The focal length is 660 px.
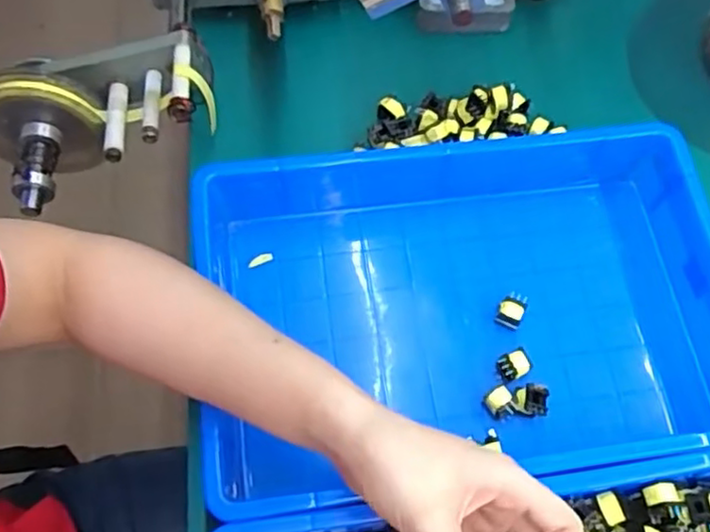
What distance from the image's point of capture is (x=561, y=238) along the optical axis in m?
0.520

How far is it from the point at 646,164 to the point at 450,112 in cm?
16.5

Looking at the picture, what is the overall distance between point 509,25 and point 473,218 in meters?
0.222

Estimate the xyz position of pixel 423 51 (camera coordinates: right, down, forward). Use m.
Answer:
(0.065, -0.202, 0.627)

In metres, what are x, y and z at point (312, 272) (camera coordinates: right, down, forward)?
(-0.032, 0.005, 0.508)

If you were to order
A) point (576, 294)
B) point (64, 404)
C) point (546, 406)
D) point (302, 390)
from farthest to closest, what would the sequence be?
point (64, 404)
point (576, 294)
point (546, 406)
point (302, 390)

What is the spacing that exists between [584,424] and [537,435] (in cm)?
3.9

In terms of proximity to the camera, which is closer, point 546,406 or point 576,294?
point 546,406

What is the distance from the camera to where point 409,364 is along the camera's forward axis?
474 mm

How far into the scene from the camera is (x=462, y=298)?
1.638 feet

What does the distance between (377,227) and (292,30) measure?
9.03 inches

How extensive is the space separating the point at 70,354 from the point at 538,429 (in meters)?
1.163

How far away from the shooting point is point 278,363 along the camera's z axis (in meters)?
0.347

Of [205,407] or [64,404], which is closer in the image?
[205,407]

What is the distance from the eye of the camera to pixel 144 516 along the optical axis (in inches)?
21.55

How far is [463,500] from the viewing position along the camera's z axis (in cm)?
30.0

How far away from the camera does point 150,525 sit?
0.545 metres

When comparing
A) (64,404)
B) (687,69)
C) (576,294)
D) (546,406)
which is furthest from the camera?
(64,404)

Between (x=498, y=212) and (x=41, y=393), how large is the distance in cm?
114.3

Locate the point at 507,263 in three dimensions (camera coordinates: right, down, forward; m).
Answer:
(0.119, -0.002, 0.510)

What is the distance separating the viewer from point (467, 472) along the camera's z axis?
30.2cm

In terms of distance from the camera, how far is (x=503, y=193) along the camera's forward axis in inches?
21.08

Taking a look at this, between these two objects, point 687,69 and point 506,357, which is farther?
point 687,69
